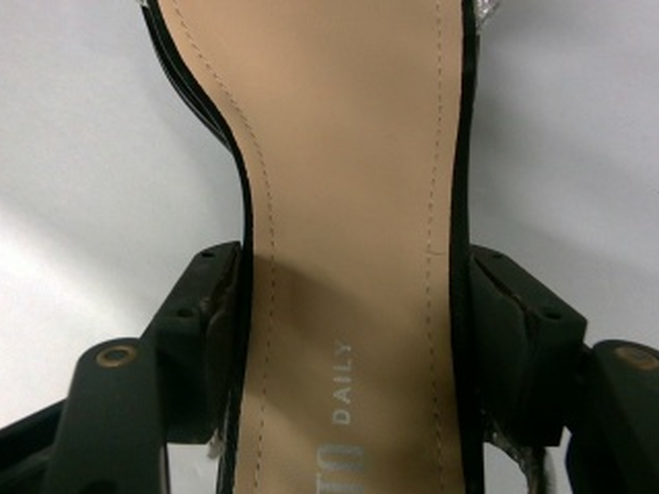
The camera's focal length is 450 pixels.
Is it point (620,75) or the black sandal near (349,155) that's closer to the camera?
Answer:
the black sandal near (349,155)
